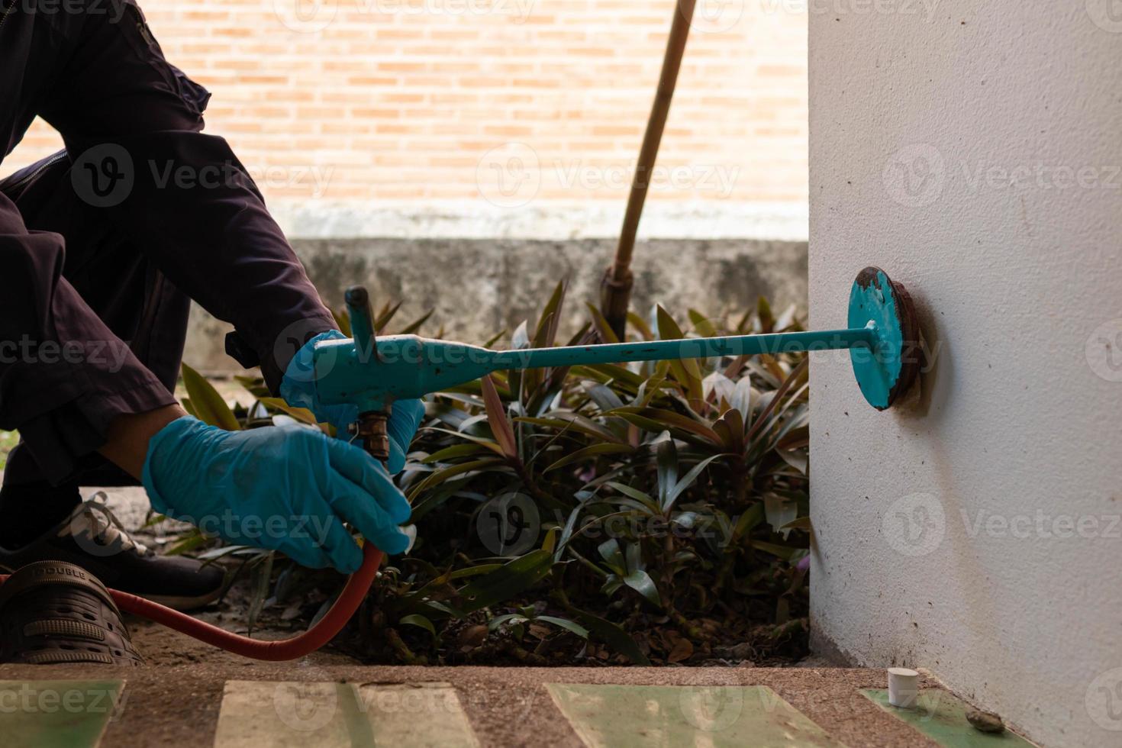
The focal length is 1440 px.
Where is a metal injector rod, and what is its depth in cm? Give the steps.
Location: (465, 361)
Edge pixels: (317, 375), (914, 334)
Span in the image = sqrt((914 - 317)^2 + (375 - 334)^2) = 598 px
Physical span: about 41.4 cm
Distance from the camera = focal length * physical span / span in the image = 1440 * 41.4 / 598 = 99.7 cm
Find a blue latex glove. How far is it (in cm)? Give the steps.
Location: (276, 490)
Edge pixels: (146, 459), (406, 520)
Span in the image = sqrt((406 - 146)^2 + (520 - 459)^2) = 267 px
Physical span: about 17.9 cm
Distance from the camera = focal length * physical span / span in the image = 1440 * 17.9 / 267 = 96.5 cm
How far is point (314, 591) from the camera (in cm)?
134.6
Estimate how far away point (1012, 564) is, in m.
0.94
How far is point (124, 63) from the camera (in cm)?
119.8
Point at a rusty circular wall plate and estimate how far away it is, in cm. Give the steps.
Location: (891, 337)
Edge pixels: (878, 268), (890, 406)
Span in the image = sqrt((890 - 878)^2 + (406 - 268)^2) = 139 px
Physical span: about 10.1 cm
Distance from the camera = focal length * physical span / span in the image = 1440 * 10.1 / 139 = 104.6 cm
